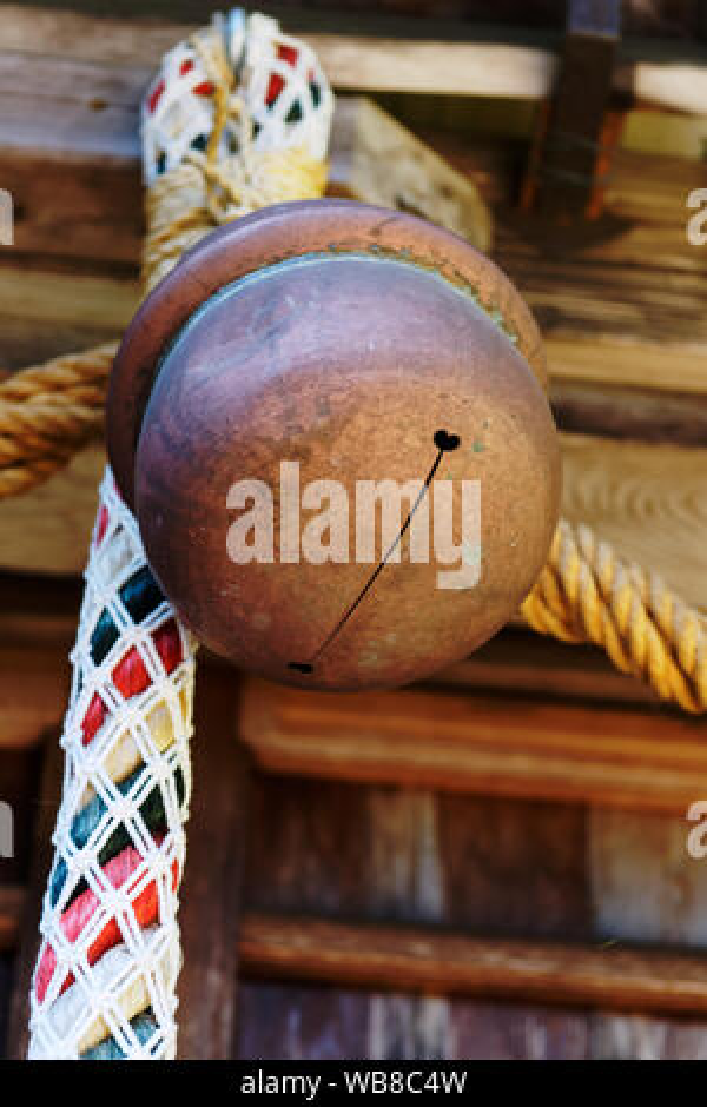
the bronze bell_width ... 0.28 m
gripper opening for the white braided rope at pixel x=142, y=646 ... 0.07 m
